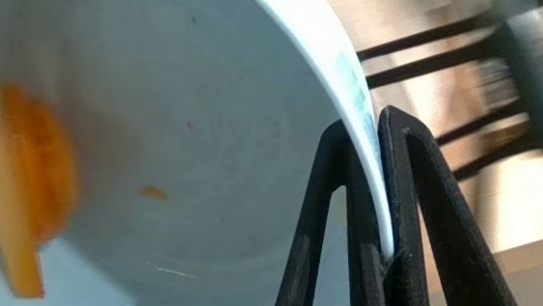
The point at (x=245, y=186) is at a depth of 18.7 centimeters.
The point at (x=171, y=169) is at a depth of 19.1 centimeters.
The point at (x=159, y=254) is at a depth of 19.8 centimeters.
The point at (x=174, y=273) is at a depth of 19.8 centimeters.
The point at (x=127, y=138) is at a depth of 18.8 centimeters.
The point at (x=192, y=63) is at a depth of 17.0 centimeters.
